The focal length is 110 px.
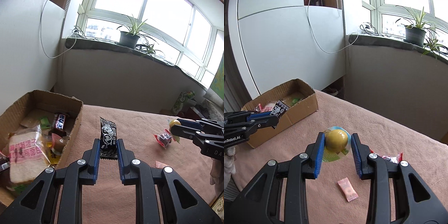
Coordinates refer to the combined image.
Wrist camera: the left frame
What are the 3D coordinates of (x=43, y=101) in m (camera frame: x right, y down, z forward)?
(-0.189, -0.031, 0.249)

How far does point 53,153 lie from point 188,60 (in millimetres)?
2208

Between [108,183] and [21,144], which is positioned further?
[108,183]

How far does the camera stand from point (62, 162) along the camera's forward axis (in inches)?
5.72

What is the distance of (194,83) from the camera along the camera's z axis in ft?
2.693

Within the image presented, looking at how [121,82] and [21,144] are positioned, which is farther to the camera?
[121,82]

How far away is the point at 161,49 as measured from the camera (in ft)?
4.279

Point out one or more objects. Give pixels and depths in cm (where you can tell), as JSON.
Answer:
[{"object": "cardboard box", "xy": [74, 131]}, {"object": "blanket", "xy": [127, 198], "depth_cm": 14.8}, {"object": "chocolate bar", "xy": [59, 121], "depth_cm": 21.8}, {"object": "bread packet", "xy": [24, 155], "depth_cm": 12.2}]

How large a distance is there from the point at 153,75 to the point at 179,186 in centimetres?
81.8

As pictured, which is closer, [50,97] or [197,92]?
[50,97]

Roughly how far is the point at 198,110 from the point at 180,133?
3.439 ft

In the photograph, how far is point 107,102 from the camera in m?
0.842

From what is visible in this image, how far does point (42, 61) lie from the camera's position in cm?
37.7

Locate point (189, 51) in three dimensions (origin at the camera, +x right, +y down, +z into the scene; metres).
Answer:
(1.362, -1.066, 1.263)

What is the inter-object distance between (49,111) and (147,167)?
28.4 centimetres

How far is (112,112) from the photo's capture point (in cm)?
33.7

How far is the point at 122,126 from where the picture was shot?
30.2 centimetres

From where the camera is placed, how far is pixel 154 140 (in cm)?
28.8
